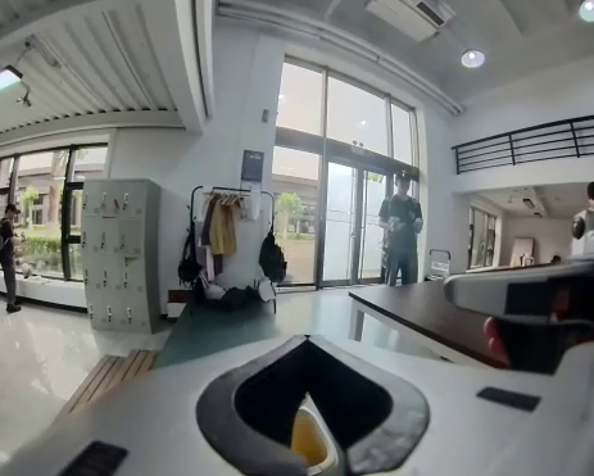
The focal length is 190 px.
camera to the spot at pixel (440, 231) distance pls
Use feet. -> The depth is 13.7 ft.
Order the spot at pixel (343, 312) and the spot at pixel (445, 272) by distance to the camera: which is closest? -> The spot at pixel (343, 312), I think.
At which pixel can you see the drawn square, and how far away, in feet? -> I can't find the drawn square in this picture.
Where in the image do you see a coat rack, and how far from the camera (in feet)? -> (229, 246), 8.1 ft
